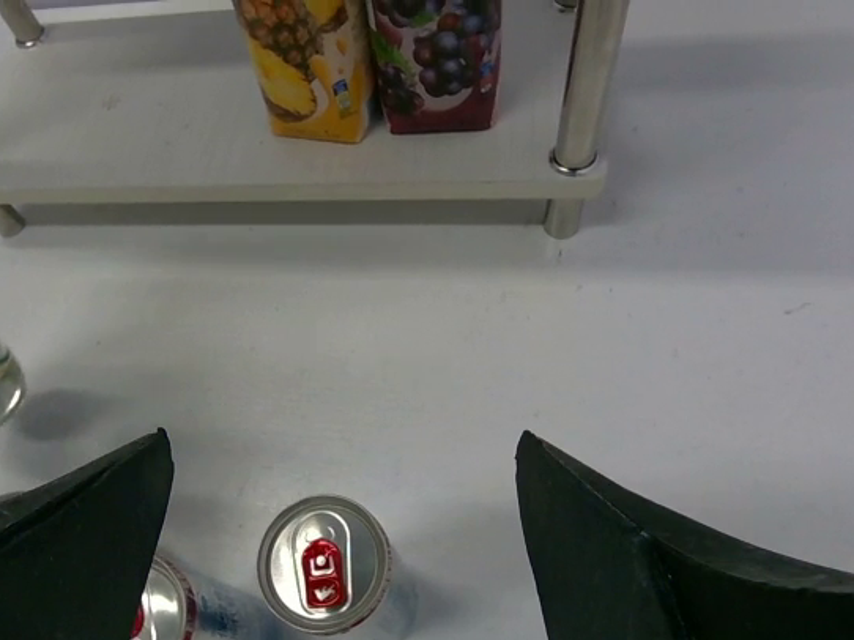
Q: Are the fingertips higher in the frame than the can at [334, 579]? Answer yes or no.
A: Yes.
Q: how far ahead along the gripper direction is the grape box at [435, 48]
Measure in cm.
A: Roughly 29.2 cm.
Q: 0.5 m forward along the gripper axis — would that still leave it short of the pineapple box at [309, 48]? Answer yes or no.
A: no
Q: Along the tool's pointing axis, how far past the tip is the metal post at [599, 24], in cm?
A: Approximately 24.5 cm.
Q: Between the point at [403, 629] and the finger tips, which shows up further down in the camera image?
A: In the camera image, the point at [403, 629] appears further down.
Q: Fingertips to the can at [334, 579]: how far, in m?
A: About 0.100 m straight-line.
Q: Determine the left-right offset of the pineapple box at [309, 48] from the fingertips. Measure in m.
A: Approximately 0.028 m left.
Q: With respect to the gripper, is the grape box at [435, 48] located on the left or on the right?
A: From what I can see, right.
